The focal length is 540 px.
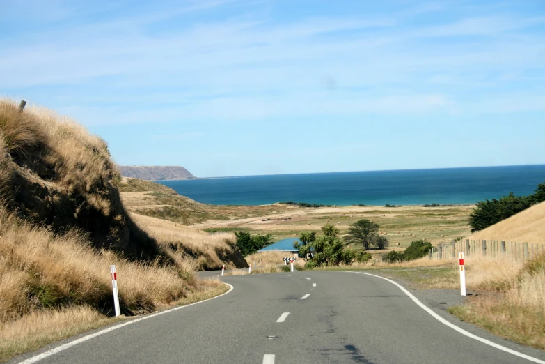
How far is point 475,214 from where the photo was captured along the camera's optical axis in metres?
63.5

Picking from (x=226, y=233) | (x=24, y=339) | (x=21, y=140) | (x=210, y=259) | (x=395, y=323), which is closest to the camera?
(x=24, y=339)

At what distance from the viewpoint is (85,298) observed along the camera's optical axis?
38.1 ft

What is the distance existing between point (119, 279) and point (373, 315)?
6.39 meters

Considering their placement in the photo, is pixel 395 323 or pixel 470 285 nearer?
pixel 395 323

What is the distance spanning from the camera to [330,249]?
148 ft

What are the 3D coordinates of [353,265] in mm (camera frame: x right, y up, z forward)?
(6144, -6275, 40719)

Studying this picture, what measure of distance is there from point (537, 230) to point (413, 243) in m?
20.1

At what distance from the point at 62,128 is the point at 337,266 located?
2504 centimetres

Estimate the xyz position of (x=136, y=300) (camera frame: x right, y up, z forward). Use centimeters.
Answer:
(-336, -292, 1335)

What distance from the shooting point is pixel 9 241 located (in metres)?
11.3

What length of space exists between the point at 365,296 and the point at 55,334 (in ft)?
30.9

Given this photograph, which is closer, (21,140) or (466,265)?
(21,140)

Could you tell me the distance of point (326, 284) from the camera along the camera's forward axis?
2164 cm

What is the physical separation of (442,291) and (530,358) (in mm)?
9024

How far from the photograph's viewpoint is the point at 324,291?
1831cm

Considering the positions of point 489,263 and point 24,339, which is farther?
point 489,263

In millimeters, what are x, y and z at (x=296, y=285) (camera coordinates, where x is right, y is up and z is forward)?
(967, -4225, 22062)

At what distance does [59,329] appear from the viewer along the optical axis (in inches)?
359

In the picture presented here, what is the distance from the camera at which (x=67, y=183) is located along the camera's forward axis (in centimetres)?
1786

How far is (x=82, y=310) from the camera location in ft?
35.3

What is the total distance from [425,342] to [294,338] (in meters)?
2.04

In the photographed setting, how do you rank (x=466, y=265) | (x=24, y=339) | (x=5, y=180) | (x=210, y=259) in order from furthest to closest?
(x=210, y=259) → (x=466, y=265) → (x=5, y=180) → (x=24, y=339)
